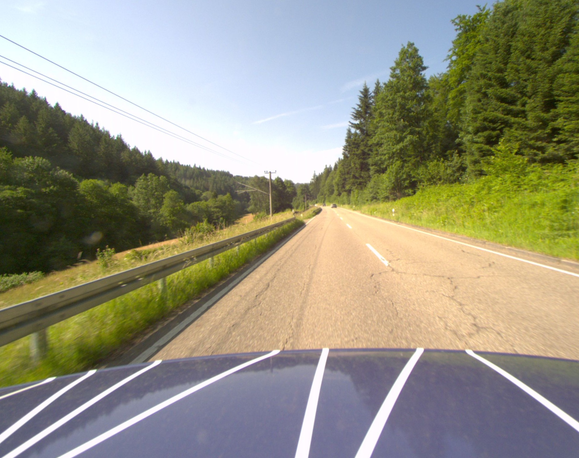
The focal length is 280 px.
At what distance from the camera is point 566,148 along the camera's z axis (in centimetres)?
1813

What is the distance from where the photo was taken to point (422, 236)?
1319cm

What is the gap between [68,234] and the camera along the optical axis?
62.2m

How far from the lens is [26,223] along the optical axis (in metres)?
55.3

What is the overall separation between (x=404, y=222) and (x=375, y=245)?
10001mm

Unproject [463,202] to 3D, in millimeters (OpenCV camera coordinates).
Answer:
(9460, -1415, 13850)

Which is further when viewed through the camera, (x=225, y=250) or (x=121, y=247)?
(x=121, y=247)

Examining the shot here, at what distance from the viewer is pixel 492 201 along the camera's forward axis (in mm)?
13330

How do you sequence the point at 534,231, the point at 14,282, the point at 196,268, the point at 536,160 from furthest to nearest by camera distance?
1. the point at 14,282
2. the point at 536,160
3. the point at 534,231
4. the point at 196,268

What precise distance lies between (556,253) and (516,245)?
1.47 meters

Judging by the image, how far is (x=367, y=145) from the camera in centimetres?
6614

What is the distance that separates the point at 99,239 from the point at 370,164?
6404cm

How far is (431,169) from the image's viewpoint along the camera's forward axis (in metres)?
33.6

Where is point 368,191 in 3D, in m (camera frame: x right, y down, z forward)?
(17.92, -8.28, 59.89)

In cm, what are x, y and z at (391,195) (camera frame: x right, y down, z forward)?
(1899, -610, 4851)

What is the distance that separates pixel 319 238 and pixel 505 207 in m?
8.79

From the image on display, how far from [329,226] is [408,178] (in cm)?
3236

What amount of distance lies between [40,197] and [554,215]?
76449 millimetres

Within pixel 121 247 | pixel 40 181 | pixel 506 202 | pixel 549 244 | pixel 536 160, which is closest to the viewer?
pixel 549 244

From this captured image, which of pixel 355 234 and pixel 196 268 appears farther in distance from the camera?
pixel 355 234

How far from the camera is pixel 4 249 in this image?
52.7 m

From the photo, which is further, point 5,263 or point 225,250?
point 5,263

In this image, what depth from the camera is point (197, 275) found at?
6533mm
